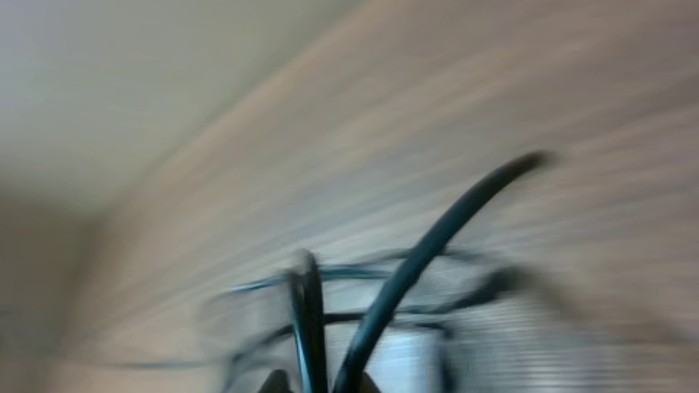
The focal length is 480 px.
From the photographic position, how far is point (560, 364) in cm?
20.6

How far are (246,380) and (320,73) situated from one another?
285 mm

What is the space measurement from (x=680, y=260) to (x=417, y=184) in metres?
0.15

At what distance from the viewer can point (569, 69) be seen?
261 mm

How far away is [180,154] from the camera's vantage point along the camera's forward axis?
673 mm

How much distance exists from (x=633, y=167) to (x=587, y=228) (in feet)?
0.11

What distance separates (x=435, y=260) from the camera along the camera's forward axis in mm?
276

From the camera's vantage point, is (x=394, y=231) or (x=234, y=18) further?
(x=234, y=18)

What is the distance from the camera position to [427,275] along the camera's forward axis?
0.906 feet

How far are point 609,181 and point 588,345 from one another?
7.5cm

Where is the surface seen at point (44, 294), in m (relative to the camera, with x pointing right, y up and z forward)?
(-0.575, -0.184, 0.849)

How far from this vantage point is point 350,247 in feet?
1.10

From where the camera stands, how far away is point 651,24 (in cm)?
23.8

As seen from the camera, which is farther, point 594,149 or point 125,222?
point 125,222

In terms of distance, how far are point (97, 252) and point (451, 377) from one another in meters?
0.77

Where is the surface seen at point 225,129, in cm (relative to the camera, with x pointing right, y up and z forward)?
(-15.4, 8.3, 58.5)

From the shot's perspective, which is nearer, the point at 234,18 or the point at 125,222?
the point at 234,18

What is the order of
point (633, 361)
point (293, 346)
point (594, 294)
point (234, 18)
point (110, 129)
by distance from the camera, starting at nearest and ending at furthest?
point (633, 361), point (594, 294), point (293, 346), point (234, 18), point (110, 129)

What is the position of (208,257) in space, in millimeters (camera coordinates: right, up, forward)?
(-149, -65, 489)

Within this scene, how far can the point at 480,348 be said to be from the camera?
0.770 ft

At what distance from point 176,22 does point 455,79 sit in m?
0.34

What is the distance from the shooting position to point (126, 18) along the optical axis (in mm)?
504

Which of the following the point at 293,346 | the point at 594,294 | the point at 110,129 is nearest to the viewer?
the point at 594,294
